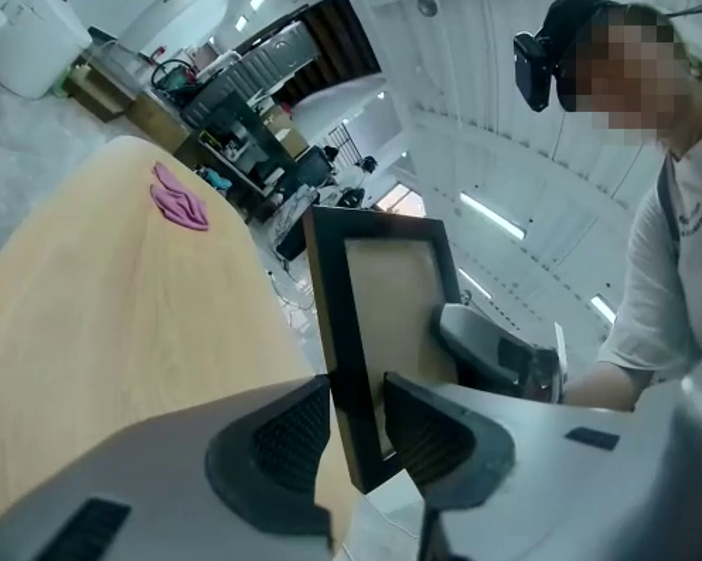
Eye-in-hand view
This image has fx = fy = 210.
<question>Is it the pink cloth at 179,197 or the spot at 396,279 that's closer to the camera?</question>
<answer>the spot at 396,279</answer>
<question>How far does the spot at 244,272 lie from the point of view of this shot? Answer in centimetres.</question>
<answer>~48.9 cm</answer>
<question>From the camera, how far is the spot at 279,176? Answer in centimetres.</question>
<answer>~248.9 cm</answer>
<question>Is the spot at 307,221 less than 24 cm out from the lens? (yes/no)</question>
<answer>yes</answer>
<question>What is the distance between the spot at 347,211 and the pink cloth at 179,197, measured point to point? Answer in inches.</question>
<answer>~19.8 in</answer>
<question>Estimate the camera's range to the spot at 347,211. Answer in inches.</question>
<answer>~4.4 in</answer>
